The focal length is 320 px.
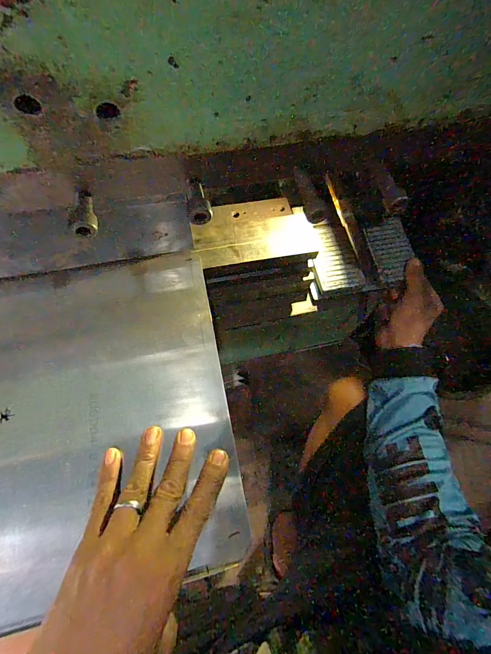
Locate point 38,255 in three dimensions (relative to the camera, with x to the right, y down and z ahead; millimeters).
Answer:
(-211, -75, 324)

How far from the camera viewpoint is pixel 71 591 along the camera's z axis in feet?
0.698

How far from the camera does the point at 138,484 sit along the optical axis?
0.265m

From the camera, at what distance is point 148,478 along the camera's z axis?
27.6 cm

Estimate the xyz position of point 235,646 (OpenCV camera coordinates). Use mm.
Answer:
(-10, 358, 397)

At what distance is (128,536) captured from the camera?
0.234 metres

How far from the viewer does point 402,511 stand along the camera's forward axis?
1.239 feet

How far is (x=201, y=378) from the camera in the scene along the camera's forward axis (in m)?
0.326

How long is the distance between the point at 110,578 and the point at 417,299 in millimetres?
431

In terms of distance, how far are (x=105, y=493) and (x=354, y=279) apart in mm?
375

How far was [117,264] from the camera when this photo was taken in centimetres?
37.1

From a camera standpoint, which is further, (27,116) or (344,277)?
(344,277)

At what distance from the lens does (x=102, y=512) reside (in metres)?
0.256

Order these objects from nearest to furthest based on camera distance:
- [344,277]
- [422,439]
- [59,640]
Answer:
[59,640] → [422,439] → [344,277]

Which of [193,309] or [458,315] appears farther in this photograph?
[458,315]

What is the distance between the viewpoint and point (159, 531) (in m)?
0.239

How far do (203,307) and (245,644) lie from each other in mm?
385

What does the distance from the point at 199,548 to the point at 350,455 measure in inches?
9.97

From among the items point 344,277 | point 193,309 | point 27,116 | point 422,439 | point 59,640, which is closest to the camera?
point 27,116

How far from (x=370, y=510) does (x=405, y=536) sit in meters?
0.046

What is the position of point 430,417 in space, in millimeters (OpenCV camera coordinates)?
(230, 110, 406)

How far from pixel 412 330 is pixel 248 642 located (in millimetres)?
420
